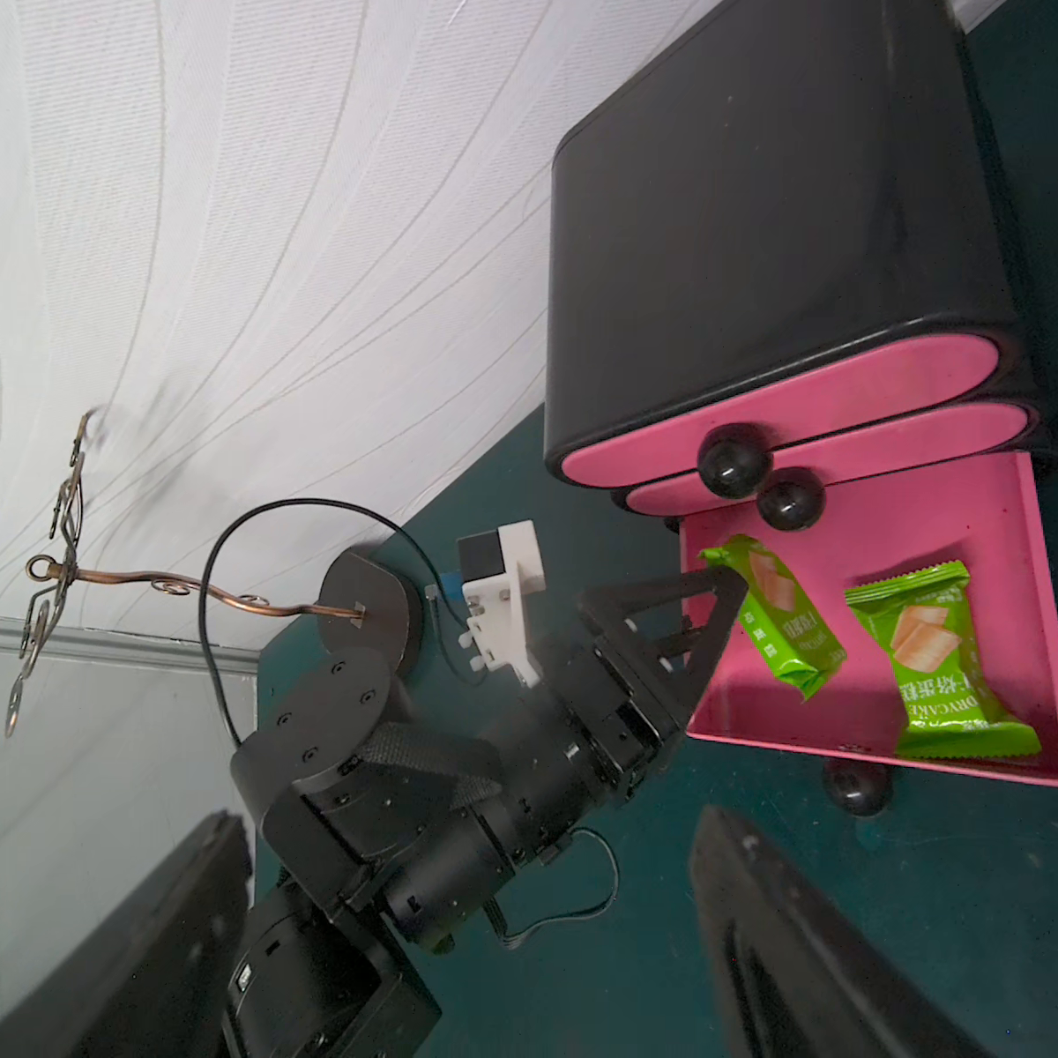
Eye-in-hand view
**I'd like to know the width of the black knob at (736, 457). In inches, please.**
1.1 in.

**Depth of the black knob at (736, 457) from the viewer, in inches?**
10.0 in.

**The pulled-out pink bottom drawer at (960, 509) — depth, in inches?**
12.2 in.

